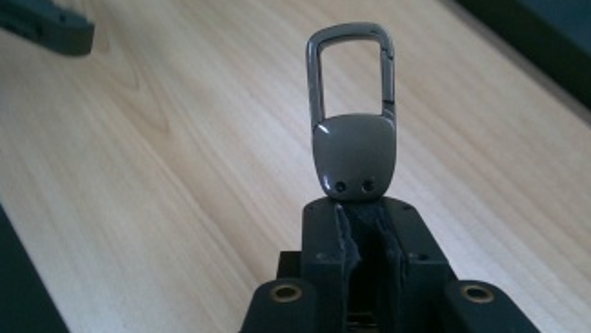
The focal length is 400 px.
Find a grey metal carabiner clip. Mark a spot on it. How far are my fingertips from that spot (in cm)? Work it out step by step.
Where the fingertips would meet: pixel (354, 230), depth ≈ 11.2 cm
Grey metal carabiner clip: pixel (353, 137), depth ≈ 8.5 cm
Ahead = object depth - fingertip depth = 8.5 - 11.2 = -2.7 cm
Right of the fingertips ≈ -0.2 cm
Down from the fingertips ≈ -2.2 cm
Distance = √(ahead² + right² + down²) = √((-2.7)² + (-0.2)² + (-2.2)²) = 3.5 cm
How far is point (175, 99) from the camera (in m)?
0.244
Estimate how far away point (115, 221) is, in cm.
21.8
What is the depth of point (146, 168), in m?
0.228
